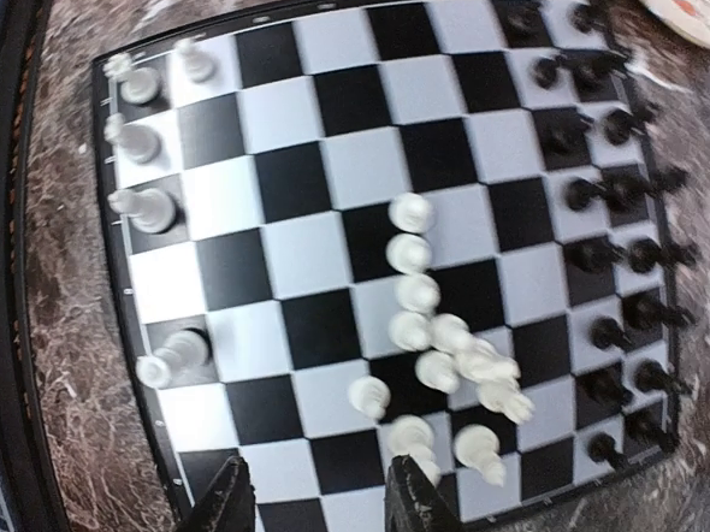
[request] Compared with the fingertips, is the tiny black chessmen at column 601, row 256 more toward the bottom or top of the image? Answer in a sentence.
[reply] The tiny black chessmen at column 601, row 256 is nearer the top of the image than the fingertips.
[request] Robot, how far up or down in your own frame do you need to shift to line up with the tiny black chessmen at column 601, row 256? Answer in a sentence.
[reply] Shift 2.5 cm up to line up.
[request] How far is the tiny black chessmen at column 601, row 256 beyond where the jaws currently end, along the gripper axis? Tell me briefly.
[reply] 7.9 cm in the pointing direction.
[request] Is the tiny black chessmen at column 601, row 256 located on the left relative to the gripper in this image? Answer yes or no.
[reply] No.
